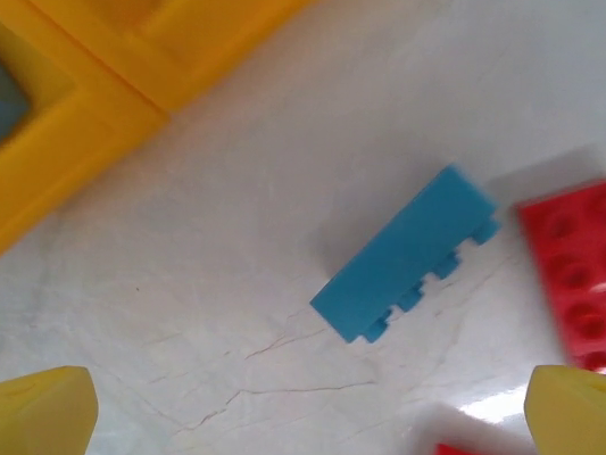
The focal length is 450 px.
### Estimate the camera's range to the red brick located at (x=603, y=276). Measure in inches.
I'd estimate 5.3 in.

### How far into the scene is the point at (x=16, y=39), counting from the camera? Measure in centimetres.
Approximately 20.6 cm.

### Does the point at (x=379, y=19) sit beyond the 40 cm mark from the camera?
No

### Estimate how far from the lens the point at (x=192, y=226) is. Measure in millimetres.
Depth: 194 mm.

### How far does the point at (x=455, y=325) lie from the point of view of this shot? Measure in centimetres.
About 16.7 cm.

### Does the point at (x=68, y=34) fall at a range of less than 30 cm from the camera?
Yes

